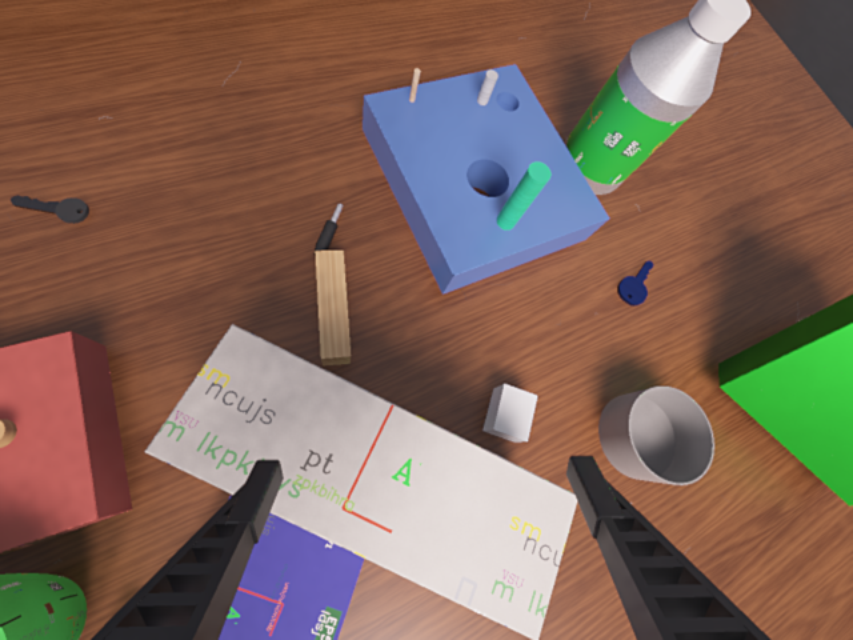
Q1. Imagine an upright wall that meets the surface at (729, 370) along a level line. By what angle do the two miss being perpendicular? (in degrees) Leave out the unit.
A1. 90

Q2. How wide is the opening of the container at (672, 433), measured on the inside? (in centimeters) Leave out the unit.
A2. 6

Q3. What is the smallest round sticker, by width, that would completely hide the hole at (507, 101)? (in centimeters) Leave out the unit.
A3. 2

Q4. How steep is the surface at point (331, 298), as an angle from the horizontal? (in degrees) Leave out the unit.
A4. 0

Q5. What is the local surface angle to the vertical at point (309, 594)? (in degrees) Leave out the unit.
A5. 76

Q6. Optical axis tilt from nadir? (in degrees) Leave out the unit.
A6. 21

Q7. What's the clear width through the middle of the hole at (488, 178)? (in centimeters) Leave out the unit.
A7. 3

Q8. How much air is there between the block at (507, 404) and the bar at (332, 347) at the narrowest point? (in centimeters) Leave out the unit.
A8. 10

